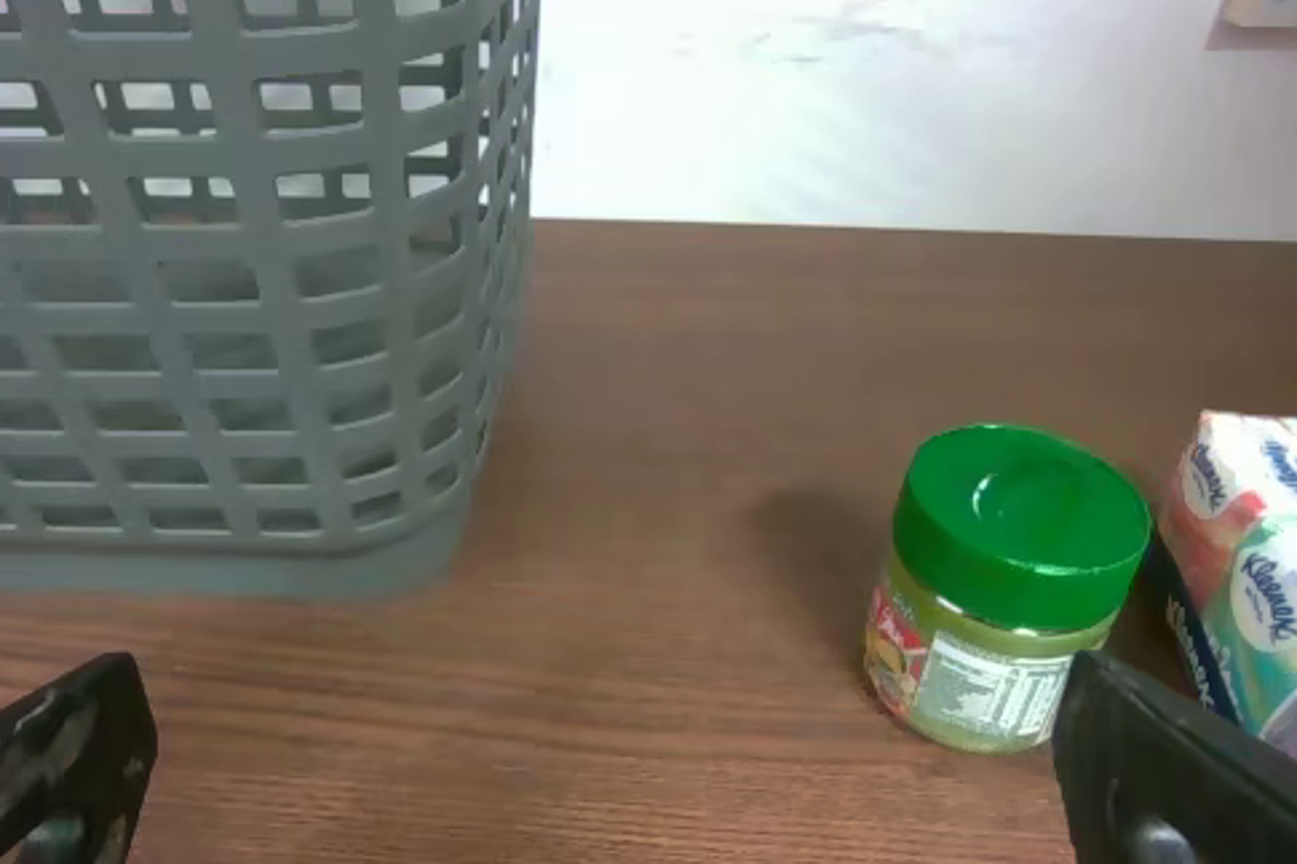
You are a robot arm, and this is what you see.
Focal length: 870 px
[request] Next: overall length of the green-labelled canister at (1022,517). In m, please.
[reply] 0.098 metres
[request] how far away is the green-labelled canister at (1022,517) from the camera in this shot
In m, please.
[reply] 0.235 metres
